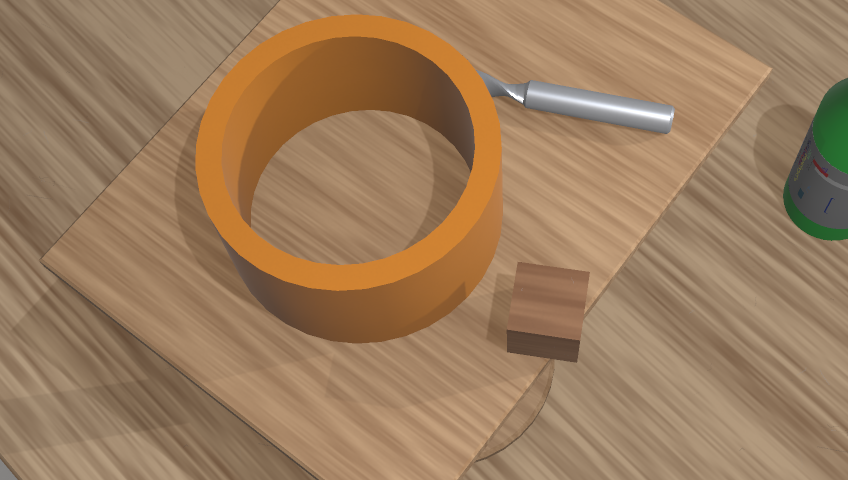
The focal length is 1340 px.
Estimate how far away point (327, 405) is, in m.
0.42
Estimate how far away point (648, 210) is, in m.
0.44
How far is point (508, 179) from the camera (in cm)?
44.6
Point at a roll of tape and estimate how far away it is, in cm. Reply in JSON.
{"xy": [320, 89], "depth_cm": 44.1}
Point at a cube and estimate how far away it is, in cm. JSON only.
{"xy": [547, 311], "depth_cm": 40.4}
